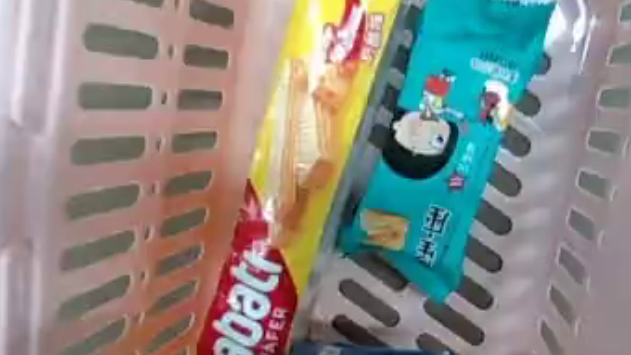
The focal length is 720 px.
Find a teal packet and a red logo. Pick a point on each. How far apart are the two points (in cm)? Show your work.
Teal packet: pixel (477, 45), depth ≈ 28.3 cm
Red logo: pixel (251, 315), depth ≈ 24.7 cm
Gap across the image ≈ 13.2 cm
Depth gap = 28.3 - 24.7 = 3.6 cm
Distance = √(gap across the image² + depth gap²) = √(13.2² + 3.6²) = 13.7 cm
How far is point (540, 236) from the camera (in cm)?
32.9
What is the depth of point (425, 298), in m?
0.341
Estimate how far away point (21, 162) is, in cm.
19.0
